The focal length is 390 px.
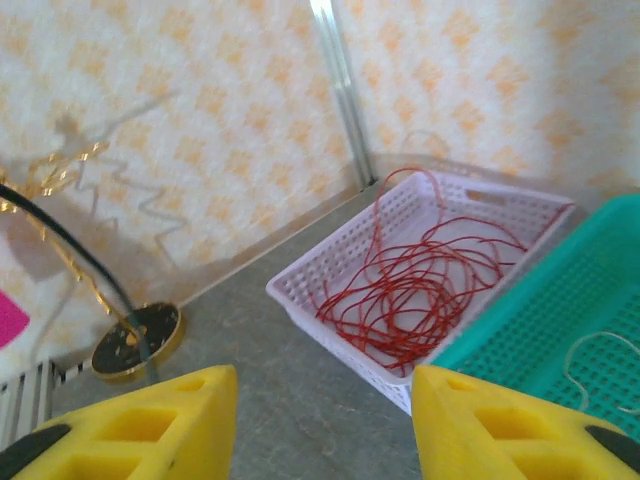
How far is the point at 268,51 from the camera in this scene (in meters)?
0.71

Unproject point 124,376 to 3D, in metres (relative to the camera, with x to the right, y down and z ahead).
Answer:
(-0.296, 0.207, 0.575)

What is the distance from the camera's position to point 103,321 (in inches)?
28.53

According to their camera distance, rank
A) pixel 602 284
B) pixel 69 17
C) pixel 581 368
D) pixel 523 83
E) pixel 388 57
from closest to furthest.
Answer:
pixel 581 368
pixel 602 284
pixel 523 83
pixel 69 17
pixel 388 57

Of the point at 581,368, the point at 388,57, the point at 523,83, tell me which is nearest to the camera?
the point at 581,368

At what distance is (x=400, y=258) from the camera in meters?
0.61

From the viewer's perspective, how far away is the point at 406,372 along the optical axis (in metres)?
0.45

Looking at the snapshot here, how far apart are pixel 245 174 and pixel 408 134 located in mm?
322

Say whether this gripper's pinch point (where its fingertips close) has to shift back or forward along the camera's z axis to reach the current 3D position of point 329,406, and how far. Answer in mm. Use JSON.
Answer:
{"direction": "forward", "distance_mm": 358}

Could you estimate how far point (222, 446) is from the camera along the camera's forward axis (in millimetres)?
82

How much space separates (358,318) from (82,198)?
489 mm

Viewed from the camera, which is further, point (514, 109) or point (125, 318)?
point (125, 318)

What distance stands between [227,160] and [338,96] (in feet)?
0.86

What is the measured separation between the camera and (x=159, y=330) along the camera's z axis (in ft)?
2.06

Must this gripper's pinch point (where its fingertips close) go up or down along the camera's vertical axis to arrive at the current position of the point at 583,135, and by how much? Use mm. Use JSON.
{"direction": "up", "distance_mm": 156}

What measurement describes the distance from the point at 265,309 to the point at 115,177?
1.106 ft

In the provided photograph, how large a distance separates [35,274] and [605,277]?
2.689 ft

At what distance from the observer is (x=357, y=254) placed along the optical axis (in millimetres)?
615

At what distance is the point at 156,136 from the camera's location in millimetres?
663

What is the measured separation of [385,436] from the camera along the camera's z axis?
0.40 m

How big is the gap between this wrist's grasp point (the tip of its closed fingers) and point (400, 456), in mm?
351

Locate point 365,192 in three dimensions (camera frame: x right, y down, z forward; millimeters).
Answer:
(88, -94, 836)

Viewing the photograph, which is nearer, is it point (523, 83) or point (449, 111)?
point (523, 83)

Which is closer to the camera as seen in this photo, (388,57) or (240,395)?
(240,395)

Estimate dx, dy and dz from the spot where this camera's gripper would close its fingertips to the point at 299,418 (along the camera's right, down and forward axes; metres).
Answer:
(-0.029, 0.175, 0.357)

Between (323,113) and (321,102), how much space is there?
23 millimetres

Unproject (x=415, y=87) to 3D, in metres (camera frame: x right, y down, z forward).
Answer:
(0.153, -0.250, 0.652)
